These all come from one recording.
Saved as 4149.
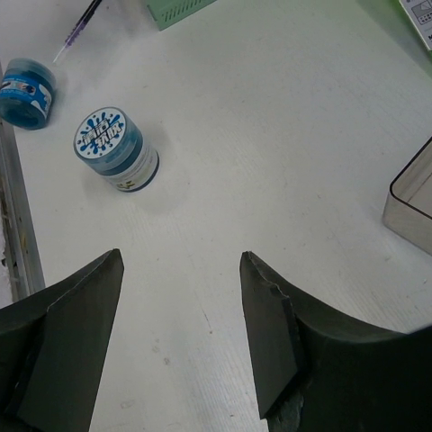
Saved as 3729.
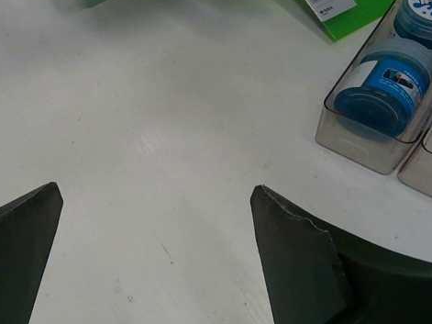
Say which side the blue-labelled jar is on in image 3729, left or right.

right

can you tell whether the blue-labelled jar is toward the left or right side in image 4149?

left

